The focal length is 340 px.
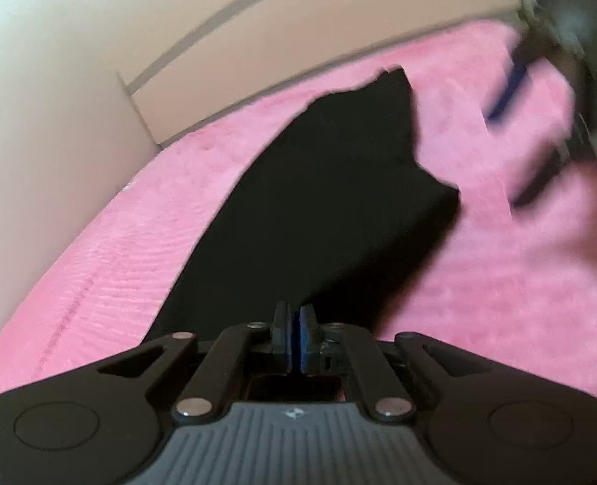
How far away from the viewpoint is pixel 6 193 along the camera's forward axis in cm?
84.5

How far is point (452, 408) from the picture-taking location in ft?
0.20

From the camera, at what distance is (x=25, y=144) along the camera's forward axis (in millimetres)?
900

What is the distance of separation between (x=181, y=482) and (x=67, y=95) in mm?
1473

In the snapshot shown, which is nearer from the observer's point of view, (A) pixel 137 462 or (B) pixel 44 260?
(A) pixel 137 462

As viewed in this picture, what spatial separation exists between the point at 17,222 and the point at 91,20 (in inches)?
38.39

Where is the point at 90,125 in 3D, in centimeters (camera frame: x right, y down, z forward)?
(-83.5, -47.1, 114.0)

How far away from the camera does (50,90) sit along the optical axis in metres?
0.97

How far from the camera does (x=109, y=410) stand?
58 millimetres

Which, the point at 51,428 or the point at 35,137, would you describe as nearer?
the point at 51,428

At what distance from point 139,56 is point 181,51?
0.25 metres

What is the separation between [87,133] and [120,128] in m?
0.16

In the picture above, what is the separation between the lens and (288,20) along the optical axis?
90.4 centimetres

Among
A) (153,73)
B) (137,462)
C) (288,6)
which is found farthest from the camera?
(153,73)

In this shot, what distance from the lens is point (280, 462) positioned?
0.05 metres

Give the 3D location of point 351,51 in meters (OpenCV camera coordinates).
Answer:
(0.160, -0.568, 0.901)

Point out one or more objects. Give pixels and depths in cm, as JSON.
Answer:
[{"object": "headboard", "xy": [255, 28], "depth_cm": 95.7}]

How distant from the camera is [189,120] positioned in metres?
1.32
